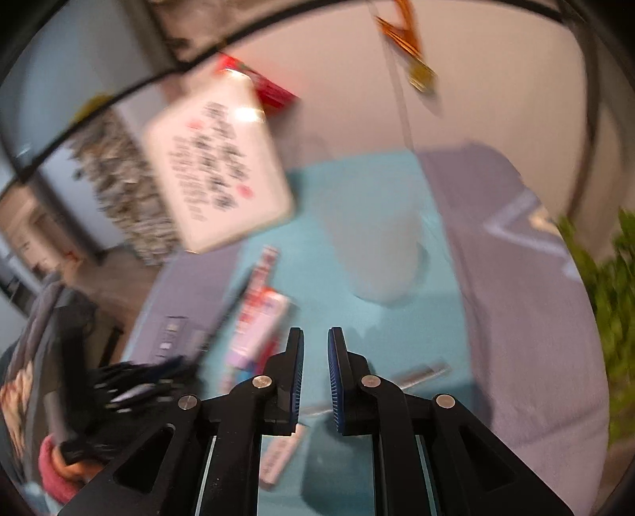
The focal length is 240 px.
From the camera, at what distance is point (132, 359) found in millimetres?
264

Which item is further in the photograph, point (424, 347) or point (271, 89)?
point (271, 89)

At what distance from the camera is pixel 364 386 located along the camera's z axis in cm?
7.3

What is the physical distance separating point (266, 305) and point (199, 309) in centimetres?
12.1

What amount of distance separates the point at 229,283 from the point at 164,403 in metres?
0.17

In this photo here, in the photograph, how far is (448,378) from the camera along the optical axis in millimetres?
149

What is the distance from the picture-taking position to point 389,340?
18.6 centimetres

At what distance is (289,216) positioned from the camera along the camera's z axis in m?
0.34

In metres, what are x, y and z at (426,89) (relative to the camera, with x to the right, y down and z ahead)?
(0.240, -0.395, 0.381)

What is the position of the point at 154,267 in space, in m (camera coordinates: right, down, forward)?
(-1.164, -0.021, 1.485)

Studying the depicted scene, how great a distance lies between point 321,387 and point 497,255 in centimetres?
20.5

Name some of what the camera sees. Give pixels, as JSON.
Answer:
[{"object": "plant", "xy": [611, 286]}]

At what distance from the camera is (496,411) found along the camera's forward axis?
4.58 inches

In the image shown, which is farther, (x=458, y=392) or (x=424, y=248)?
(x=424, y=248)

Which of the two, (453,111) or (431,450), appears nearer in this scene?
(431,450)

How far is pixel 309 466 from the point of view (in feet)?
0.45

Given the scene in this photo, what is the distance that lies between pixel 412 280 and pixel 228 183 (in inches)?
10.68

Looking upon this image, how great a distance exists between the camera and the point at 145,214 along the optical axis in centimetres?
103.2
